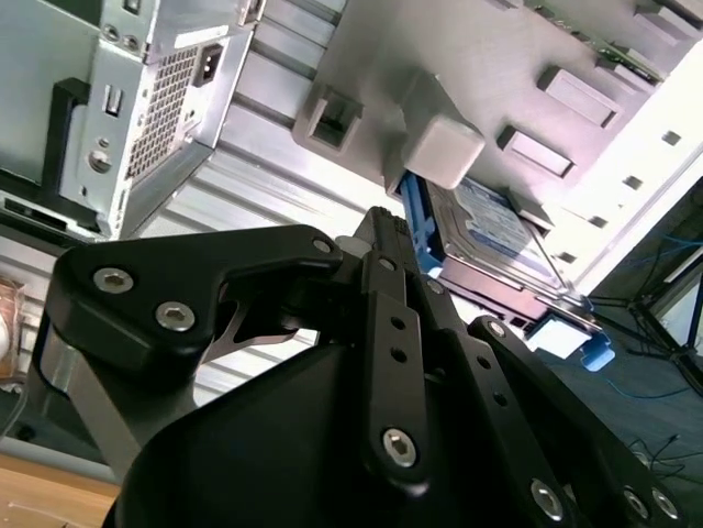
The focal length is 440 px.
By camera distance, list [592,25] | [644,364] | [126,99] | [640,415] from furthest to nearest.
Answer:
[640,415]
[644,364]
[592,25]
[126,99]

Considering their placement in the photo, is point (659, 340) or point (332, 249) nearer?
point (332, 249)

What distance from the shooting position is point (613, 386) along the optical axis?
5.236 ft

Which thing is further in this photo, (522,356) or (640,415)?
(640,415)

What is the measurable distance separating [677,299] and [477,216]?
129.8 cm

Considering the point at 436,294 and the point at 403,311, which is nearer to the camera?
the point at 403,311

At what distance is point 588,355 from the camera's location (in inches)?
9.09

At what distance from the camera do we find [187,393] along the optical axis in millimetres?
77

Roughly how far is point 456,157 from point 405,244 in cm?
6.9

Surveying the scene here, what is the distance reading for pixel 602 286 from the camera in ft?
4.40

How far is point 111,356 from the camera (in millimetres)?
71

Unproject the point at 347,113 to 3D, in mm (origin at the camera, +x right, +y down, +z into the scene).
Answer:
(-2, -104, 305)

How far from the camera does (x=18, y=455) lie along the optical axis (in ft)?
2.63

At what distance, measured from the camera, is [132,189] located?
23.9 centimetres

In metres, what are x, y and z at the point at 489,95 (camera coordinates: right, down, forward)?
(0.099, -0.118, 0.308)

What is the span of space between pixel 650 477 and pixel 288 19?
31.2 centimetres

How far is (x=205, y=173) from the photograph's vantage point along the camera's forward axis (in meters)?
0.36

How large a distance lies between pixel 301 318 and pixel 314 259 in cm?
1.6

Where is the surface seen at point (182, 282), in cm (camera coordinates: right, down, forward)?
(-3.2, 0.4, 8.2)

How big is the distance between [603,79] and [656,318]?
1.17m

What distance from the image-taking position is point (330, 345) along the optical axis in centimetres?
9.1

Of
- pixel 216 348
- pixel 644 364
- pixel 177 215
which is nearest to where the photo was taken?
pixel 216 348

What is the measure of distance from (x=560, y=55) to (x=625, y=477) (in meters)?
0.29
